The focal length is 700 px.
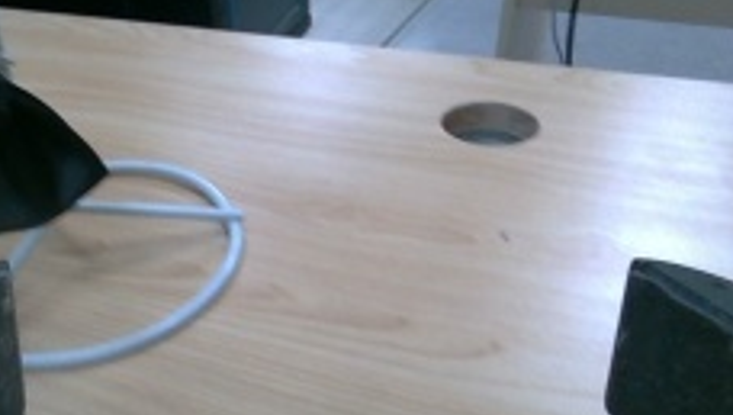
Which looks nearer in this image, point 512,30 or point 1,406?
point 1,406

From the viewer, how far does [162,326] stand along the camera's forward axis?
243 mm

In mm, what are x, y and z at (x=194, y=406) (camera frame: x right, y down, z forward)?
(-56, 65, 218)

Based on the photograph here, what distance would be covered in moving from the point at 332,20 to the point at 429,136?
6.732ft

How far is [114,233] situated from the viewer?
0.296 metres

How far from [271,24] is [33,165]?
1757 mm

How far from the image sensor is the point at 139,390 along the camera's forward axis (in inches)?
8.79

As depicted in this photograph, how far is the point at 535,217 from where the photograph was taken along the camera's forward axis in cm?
31.1

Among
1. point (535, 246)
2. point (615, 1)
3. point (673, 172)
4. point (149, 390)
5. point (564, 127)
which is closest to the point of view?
point (149, 390)

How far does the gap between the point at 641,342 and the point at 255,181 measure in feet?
0.836

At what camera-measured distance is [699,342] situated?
85 millimetres

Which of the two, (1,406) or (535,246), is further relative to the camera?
(535,246)

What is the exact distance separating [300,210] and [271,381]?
10.0cm

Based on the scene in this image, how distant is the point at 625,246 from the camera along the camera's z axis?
0.970 ft

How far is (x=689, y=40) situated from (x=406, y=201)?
6.888ft

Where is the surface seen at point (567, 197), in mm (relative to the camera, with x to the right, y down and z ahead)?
(86, -3, 324)

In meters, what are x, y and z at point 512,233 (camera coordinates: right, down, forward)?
(0.059, 0.011, 0.301)

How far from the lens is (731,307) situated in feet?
0.281

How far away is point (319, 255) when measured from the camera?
0.938 ft

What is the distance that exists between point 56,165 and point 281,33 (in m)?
1.827

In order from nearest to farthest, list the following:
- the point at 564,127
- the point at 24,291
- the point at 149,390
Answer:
the point at 149,390 → the point at 24,291 → the point at 564,127

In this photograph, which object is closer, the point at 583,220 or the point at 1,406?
the point at 1,406

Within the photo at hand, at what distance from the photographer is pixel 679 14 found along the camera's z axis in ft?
4.568
